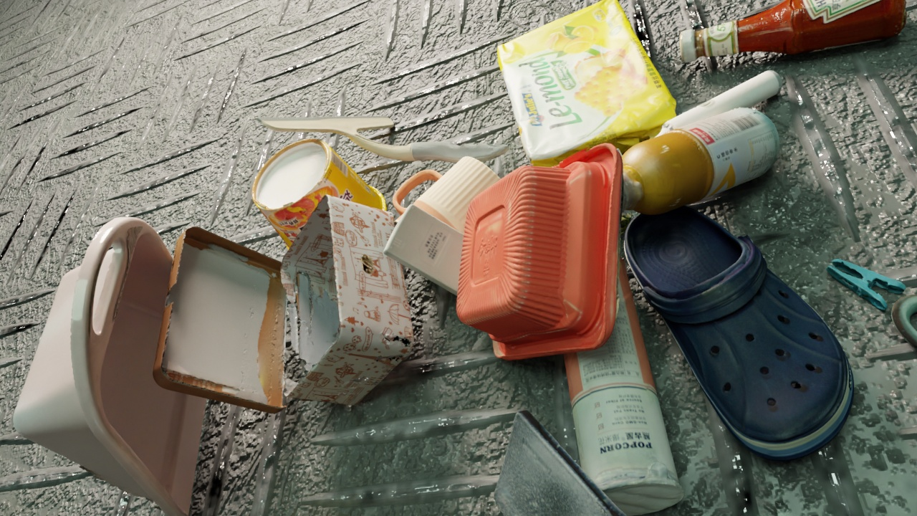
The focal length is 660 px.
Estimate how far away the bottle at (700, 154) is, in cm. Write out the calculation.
Edges: (622, 188), (778, 134)
Real span: about 14.6 cm
Span in the image = sqrt((778 - 622)^2 + (188 - 134)^2) = 165 px
Distance from the camera = focal length * real span / span in the image = 660 * 14.6 / 165 = 58.4 cm
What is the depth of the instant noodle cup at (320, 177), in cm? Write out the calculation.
Edges: (251, 187), (386, 210)
Real span: about 16.5 cm
Span in the image = sqrt((386 - 251)^2 + (210 - 187)^2) = 137 px
Distance from the camera = focal length * real span / span in the image = 660 * 16.5 / 137 = 79.5 cm
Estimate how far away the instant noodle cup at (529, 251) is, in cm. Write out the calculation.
Edges: (539, 166), (539, 357)
Real span: about 16.0 cm
Span in the image = 357 - 166 = 191 px
Distance from the camera = focal length * real span / span in the image = 660 * 16.0 / 191 = 55.3 cm
